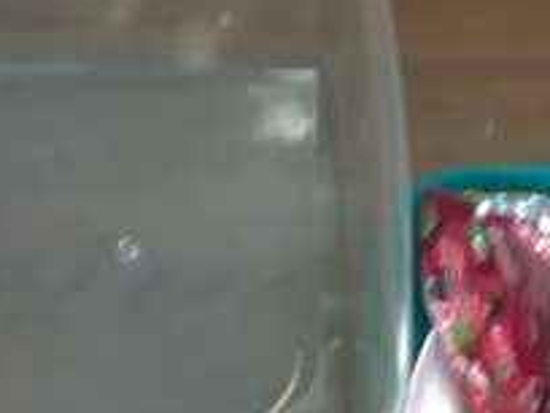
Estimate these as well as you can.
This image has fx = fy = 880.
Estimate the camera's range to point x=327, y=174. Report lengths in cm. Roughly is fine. 38 cm from the camera.
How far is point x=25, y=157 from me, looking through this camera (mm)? Approximately 384 mm.
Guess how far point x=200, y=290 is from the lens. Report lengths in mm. Looks like 362 mm.
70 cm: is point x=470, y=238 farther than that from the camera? No
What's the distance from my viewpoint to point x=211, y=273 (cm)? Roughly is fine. 36 cm or so.
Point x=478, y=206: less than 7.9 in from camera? No
